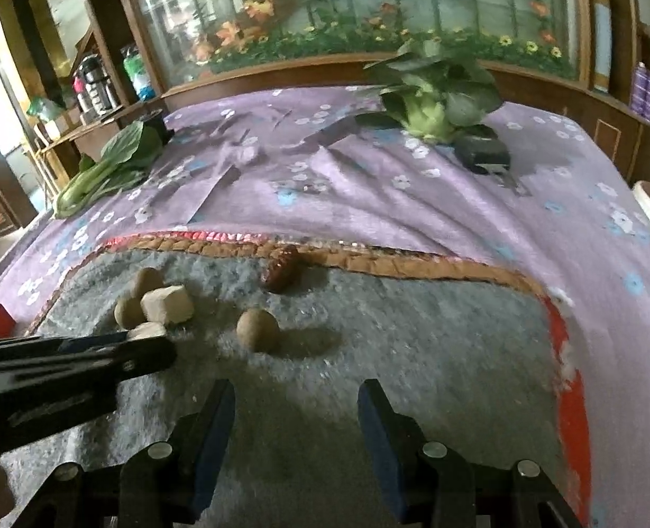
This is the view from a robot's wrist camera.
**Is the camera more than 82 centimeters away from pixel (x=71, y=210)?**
no

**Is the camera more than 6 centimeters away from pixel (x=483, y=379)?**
yes

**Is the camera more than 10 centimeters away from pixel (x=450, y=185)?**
yes

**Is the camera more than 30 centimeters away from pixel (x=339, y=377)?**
no

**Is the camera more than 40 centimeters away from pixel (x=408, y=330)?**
no

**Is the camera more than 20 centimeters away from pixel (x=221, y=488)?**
no

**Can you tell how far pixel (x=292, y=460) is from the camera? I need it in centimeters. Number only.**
12.5

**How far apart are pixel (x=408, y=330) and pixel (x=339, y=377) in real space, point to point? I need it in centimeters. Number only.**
4.4

